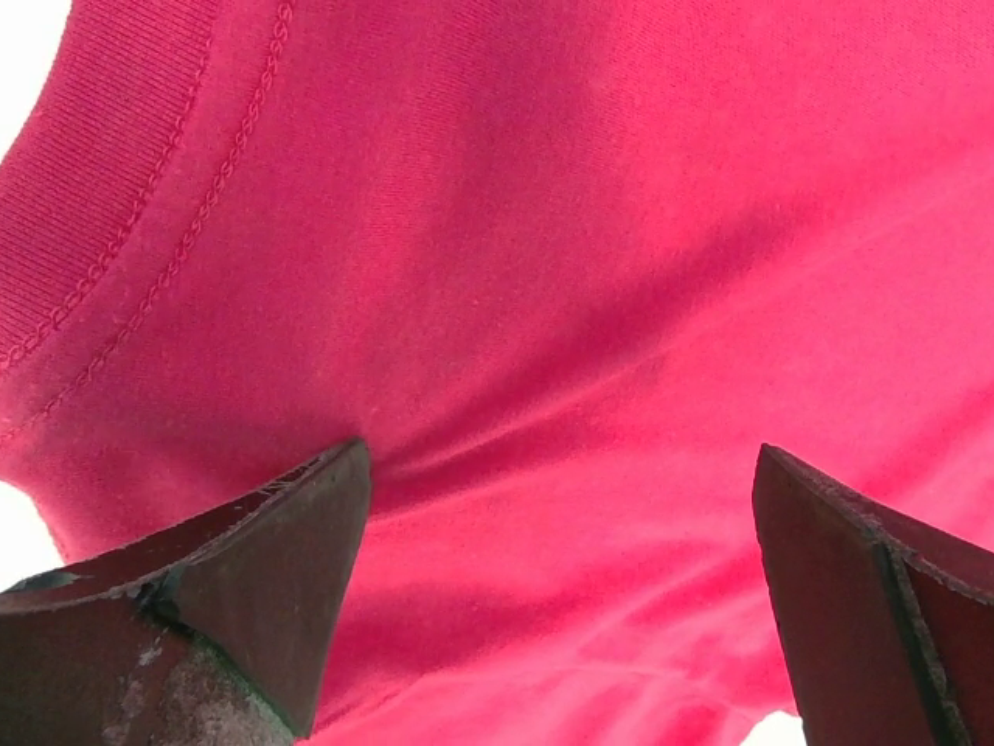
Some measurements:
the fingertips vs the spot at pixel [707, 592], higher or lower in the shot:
higher
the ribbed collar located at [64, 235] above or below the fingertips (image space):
above
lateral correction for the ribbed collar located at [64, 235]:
left
